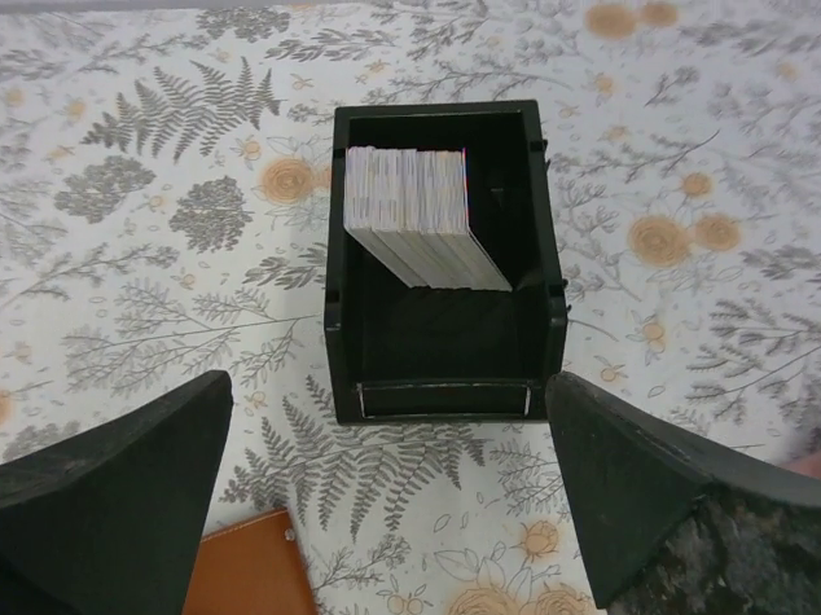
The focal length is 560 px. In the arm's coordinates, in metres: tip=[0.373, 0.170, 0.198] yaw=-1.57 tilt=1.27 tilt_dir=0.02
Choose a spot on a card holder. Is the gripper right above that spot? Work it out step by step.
Card holder: at (250, 581)
Where the gripper would land: (413, 475)
Error right in the image ≈ -0.087 m
Error up in the image ≈ -0.058 m
Image right, in the arm's axes = (cos(yaw), sin(yaw)) = (cos(-1.57), sin(-1.57)) = (0.001, -1.000)
Image up, in the arm's axes = (-sin(yaw), cos(yaw)) = (1.000, 0.001)
Move = error right × image right + error up × image up = -0.087 × (0.001, -1.000) + (-0.058) × (1.000, 0.001) = (-0.058, 0.087) m
Goal = tip + move = (0.373, 0.170) + (-0.058, 0.087) = (0.315, 0.257) m
Distance to move = √((-0.058)² + 0.087²) = 0.105 m
Lined up (within 0.02 m)? 0.105 ≥ 0.02, so no
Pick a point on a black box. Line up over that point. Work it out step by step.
Black box: at (444, 355)
Where the gripper would land: (413, 475)
Error right in the image ≈ 0.020 m
Error up in the image ≈ 0.072 m
Image right, in the arm's axes = (cos(yaw), sin(yaw)) = (cos(-1.57), sin(-1.57)) = (0.001, -1.000)
Image up, in the arm's axes = (-sin(yaw), cos(yaw)) = (1.000, 0.001)
Move = error right × image right + error up × image up = 0.020 × (0.001, -1.000) + 0.072 × (1.000, 0.001) = (0.072, -0.020) m
Goal = tip + move = (0.373, 0.170) + (0.072, -0.020) = (0.445, 0.150) m
Distance to move = √(0.072² + (-0.020)²) = 0.075 m
Lined up already (within 0.02 m)? 0.075 ≥ 0.02, so no
